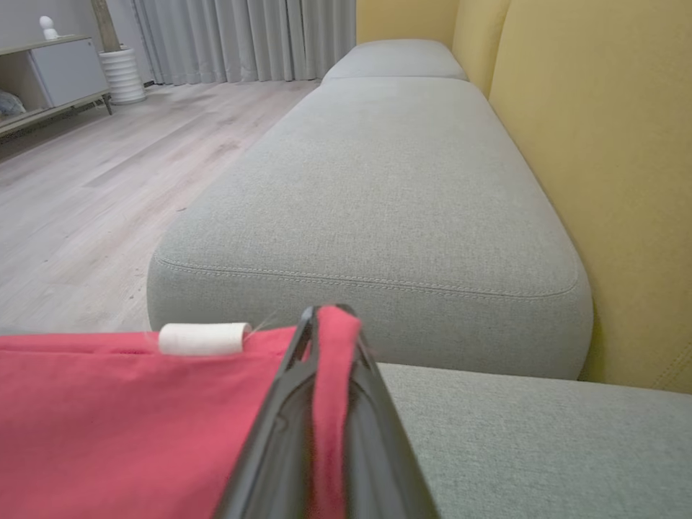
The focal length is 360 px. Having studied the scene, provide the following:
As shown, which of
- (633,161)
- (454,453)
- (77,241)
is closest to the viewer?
(454,453)

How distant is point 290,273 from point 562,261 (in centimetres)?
30.8

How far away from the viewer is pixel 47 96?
202.2cm

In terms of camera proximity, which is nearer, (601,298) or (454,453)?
(454,453)

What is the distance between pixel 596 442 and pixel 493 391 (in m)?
0.06

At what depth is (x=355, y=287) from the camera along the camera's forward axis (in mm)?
394

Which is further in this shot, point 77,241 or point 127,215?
point 127,215

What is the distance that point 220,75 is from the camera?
10.917 ft

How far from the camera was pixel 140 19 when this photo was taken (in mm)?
3138

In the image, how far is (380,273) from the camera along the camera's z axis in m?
0.40

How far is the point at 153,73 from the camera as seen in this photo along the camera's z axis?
3.39m

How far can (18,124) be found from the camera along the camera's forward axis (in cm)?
185.4

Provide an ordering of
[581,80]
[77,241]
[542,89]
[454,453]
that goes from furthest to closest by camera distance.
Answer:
[77,241], [542,89], [581,80], [454,453]

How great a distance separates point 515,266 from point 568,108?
350 millimetres

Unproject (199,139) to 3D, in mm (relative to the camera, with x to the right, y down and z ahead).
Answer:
(-804, -657, 1946)

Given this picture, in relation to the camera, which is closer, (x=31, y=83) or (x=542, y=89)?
(x=542, y=89)

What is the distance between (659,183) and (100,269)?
1200 mm

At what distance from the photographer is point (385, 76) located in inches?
51.75

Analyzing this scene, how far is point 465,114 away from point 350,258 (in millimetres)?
589

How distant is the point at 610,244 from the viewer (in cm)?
41.7

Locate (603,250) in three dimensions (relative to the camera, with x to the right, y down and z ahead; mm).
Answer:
(302, -10, 429)

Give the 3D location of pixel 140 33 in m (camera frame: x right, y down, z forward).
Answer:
(-1.868, -2.064, 3.221)

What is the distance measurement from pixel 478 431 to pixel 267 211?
0.36 m
